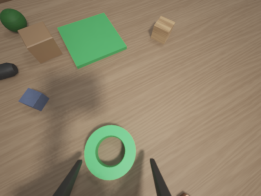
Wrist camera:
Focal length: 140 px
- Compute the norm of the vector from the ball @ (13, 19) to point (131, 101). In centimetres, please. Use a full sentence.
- The ball @ (13, 19) and point (131, 101) sit about 20 centimetres from each other.
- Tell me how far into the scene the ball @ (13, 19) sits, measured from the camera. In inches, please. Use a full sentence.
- In this image, the depth of the ball @ (13, 19) is roughly 8 inches.
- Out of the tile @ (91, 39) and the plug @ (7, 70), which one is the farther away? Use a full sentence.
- In this photo, of the tile @ (91, 39) and the plug @ (7, 70), the more distant one is the tile.
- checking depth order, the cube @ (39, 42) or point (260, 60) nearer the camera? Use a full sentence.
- Between point (260, 60) and the cube @ (39, 42), the nearer to the camera turns out to be the cube @ (39, 42).
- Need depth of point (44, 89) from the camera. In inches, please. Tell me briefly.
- Point (44, 89) is at a depth of 7 inches.
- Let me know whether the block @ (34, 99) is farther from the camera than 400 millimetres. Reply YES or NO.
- NO.
